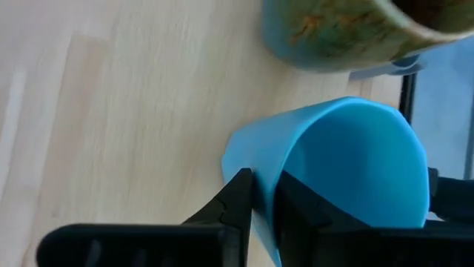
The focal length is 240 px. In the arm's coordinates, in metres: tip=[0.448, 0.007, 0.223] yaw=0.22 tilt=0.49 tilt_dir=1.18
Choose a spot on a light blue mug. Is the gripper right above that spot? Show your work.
Light blue mug: at (341, 142)
Where the gripper would land: (225, 166)
Error right in the image: about 0.060 m
Error up in the image: about 0.016 m
Image right, in the arm's axes = (cos(yaw), sin(yaw)) = (cos(0.22), sin(0.22)) = (0.976, 0.218)
Image up, in the arm's axes = (-sin(yaw), cos(yaw)) = (-0.218, 0.976)
Move = error right * image right + error up * image up = 0.060 * (0.976, 0.218) + 0.016 * (-0.218, 0.976) = (0.055, 0.029) m
Target = tip + move = (0.448, 0.007) + (0.055, 0.029) = (0.503, 0.036) m
Length of the move = sqrt(0.055^2 + 0.029^2) = 0.062 m
Lined up (within 0.02 m)? 0.062 >= 0.02, so no
